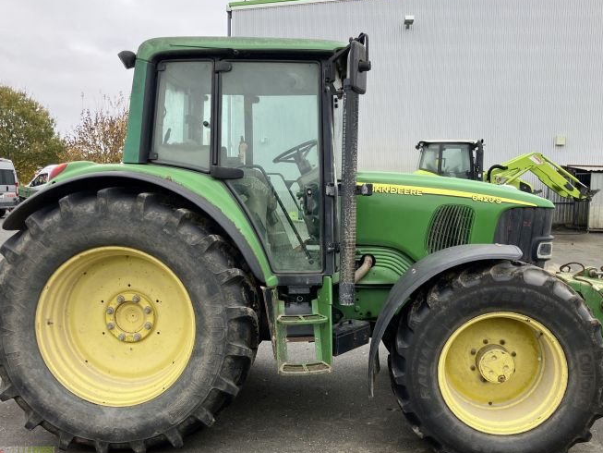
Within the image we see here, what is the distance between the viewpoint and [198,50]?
9.94 feet

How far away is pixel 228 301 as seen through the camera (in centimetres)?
281

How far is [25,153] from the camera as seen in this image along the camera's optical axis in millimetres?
30066

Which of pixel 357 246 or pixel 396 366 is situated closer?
pixel 396 366

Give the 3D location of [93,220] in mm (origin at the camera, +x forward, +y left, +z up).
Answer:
(2860, 1122, 32)

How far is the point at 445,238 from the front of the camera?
338 centimetres

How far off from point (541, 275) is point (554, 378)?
59cm

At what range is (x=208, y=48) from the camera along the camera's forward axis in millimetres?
3017

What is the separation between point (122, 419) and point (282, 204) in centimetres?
148

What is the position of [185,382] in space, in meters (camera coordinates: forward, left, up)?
(2.86, 0.63, -0.85)

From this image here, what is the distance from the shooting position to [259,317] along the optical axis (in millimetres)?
3175

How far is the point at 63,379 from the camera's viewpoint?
2.97 metres

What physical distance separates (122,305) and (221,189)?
2.96 ft

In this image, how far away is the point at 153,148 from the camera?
3123 mm

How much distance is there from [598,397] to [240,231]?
210 cm

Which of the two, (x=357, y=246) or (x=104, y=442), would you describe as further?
(x=357, y=246)

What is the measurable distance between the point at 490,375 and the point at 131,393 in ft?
6.65

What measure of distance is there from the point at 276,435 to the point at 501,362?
1393 mm

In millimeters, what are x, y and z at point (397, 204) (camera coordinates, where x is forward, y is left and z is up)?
(3364, -616, 139)

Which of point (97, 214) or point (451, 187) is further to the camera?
point (451, 187)

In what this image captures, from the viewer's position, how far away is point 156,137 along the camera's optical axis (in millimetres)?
3127
